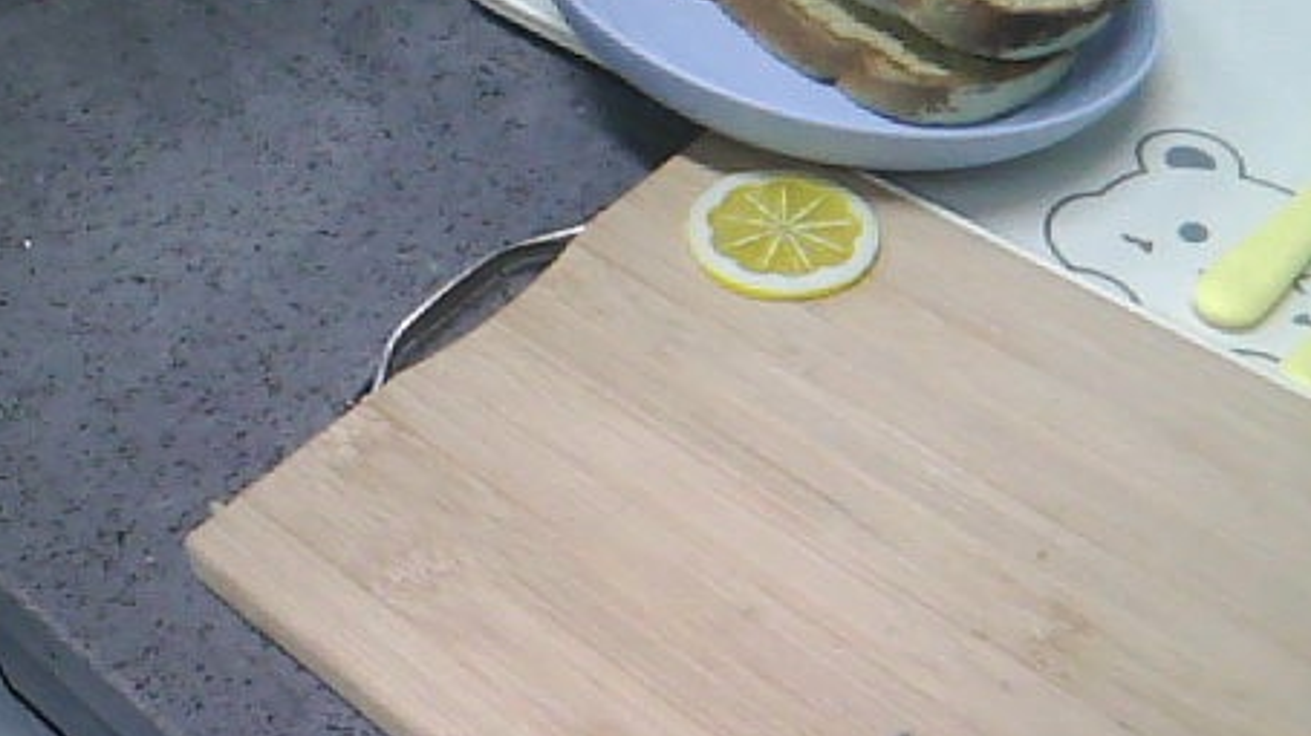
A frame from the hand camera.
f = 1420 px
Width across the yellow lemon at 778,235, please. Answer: Side to side, the width of the yellow lemon at 778,235 is about 58 millimeters.
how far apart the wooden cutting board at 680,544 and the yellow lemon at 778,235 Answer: Taking depth into account, the wooden cutting board at 680,544 and the yellow lemon at 778,235 are 121 millimeters apart.
